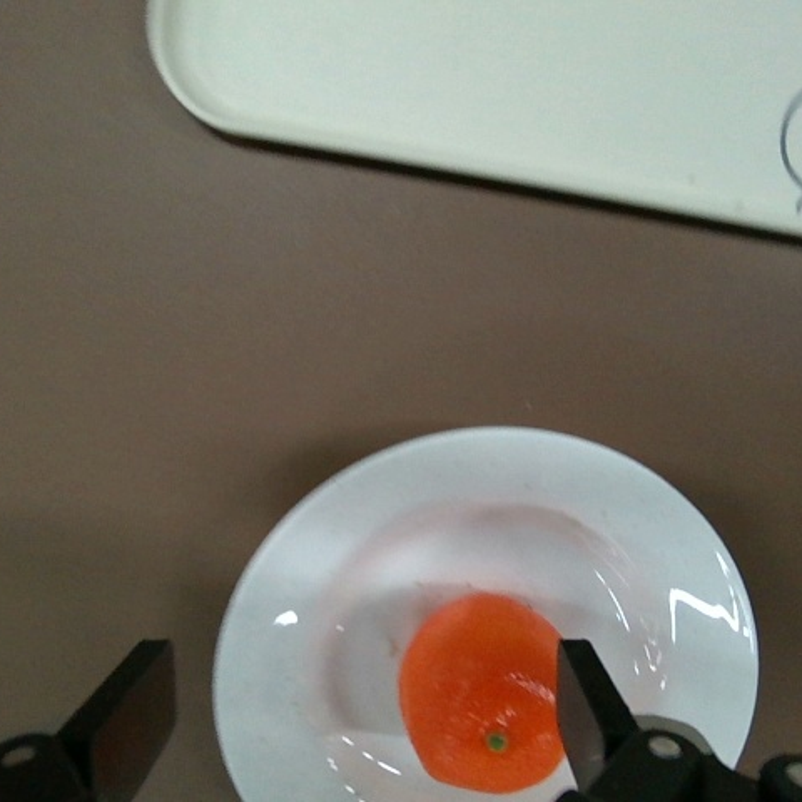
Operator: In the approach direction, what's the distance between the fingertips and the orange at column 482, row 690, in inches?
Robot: 3 inches
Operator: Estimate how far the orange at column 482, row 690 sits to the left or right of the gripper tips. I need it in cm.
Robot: 4 centimeters to the right
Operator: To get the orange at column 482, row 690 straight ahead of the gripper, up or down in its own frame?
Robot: down
